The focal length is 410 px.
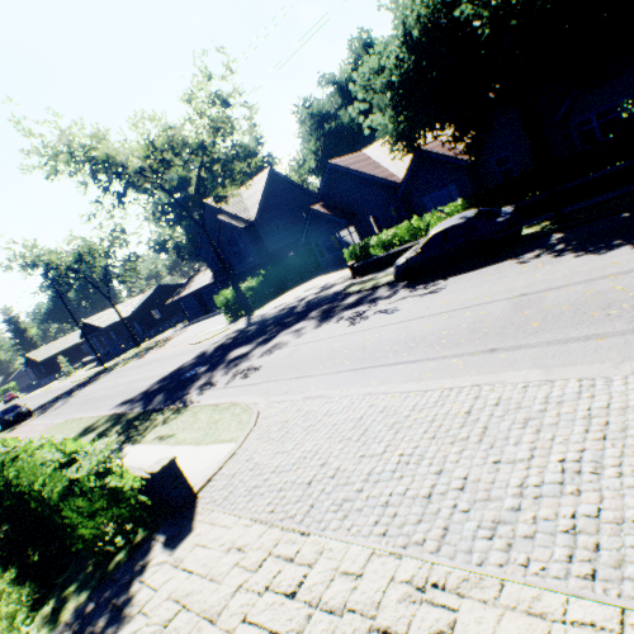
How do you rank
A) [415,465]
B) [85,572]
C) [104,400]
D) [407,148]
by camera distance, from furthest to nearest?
[104,400] → [407,148] → [85,572] → [415,465]

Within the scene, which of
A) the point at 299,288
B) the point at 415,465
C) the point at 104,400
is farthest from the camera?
the point at 299,288

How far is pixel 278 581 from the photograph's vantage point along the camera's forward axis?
490 cm

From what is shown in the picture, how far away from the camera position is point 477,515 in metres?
4.41

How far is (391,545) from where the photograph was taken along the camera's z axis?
4604 mm

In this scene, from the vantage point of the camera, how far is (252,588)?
4.98 metres

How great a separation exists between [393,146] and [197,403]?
17.6 metres

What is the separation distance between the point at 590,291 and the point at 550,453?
493cm

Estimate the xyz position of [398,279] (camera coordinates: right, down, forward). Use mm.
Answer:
(3246, -1501, 16079)

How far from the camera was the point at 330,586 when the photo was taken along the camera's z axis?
4.49 meters

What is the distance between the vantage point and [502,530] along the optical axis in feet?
13.5

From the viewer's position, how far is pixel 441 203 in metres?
27.3

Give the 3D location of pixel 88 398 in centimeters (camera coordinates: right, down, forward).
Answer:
(-1628, 579, 2900)

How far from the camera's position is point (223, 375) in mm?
16197

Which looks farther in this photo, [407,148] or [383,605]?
[407,148]

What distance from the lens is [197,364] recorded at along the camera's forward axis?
21.4m

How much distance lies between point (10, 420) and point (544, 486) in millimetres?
41266

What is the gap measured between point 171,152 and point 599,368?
31.1 meters

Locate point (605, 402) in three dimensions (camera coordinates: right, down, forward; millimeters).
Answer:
(3585, 1059, 5029)

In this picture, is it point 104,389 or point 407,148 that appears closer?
point 407,148

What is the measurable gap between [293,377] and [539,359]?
6.85 m

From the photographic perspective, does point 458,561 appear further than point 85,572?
No

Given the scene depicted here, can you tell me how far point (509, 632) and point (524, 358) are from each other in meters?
4.57
